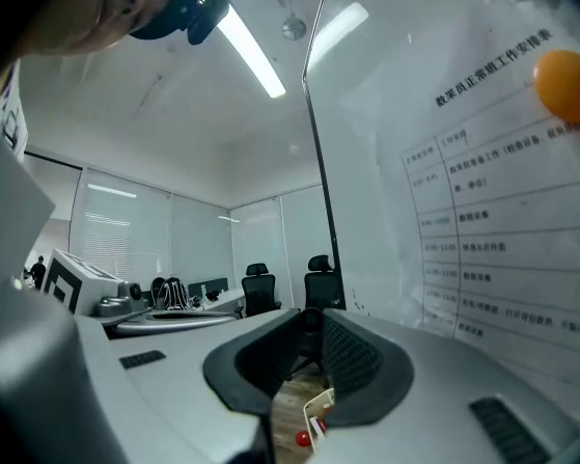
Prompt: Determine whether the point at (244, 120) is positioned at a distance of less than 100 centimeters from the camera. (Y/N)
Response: N

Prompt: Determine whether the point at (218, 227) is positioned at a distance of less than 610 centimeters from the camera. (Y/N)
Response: Y

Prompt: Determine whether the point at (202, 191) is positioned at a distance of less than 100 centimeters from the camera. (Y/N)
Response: N

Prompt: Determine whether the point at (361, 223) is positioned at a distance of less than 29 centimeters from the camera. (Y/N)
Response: Y

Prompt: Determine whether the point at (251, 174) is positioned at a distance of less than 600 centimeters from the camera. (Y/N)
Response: Y

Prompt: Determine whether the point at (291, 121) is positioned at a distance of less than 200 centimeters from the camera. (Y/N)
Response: N

